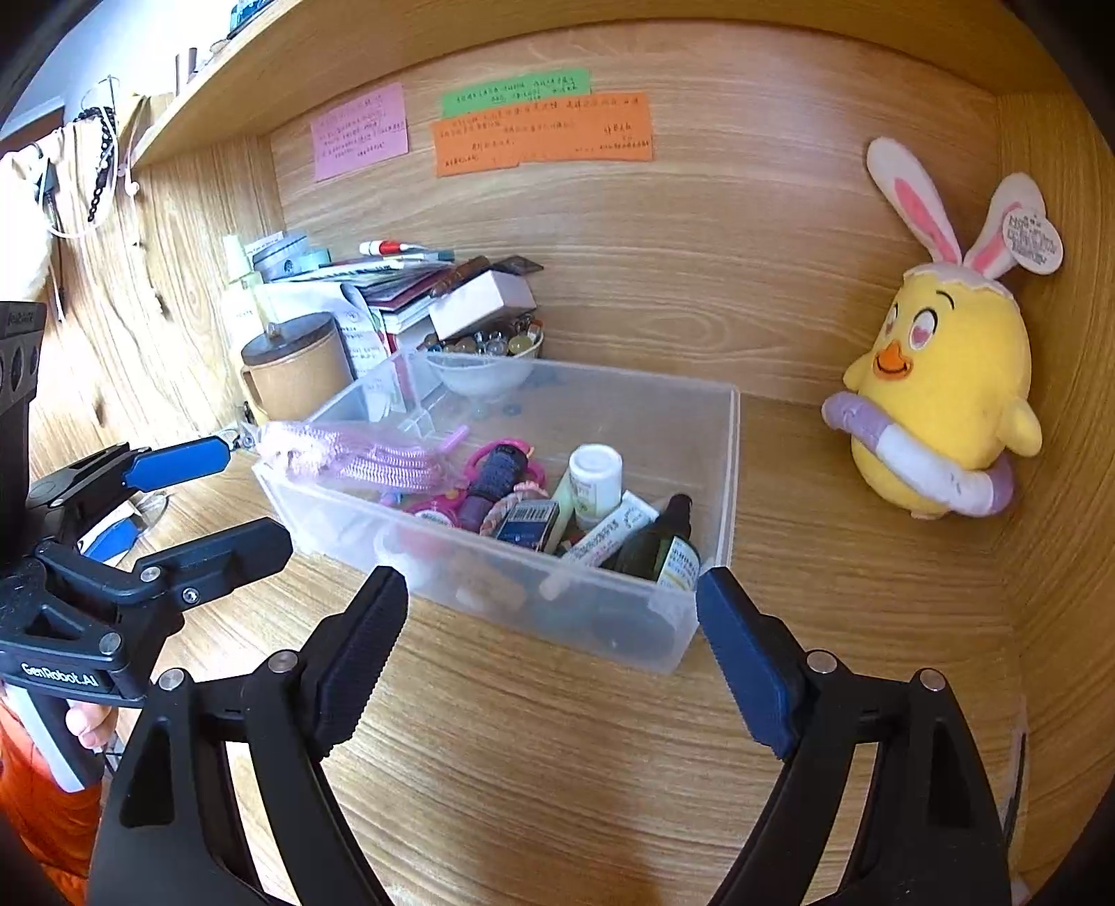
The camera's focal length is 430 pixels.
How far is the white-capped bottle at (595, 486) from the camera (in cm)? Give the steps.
Real size ≈ 2.9 cm
Edge pixels: (570, 487), (622, 486)
Apparent size = √((622 − 570)² + (487 − 486)²) = 52 px
Depth = focal length × real size ÷ apparent size = 430 × 2.9 ÷ 52 = 24.0 cm
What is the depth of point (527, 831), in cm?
13.0
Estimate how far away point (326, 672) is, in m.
0.068
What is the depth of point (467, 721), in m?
0.174
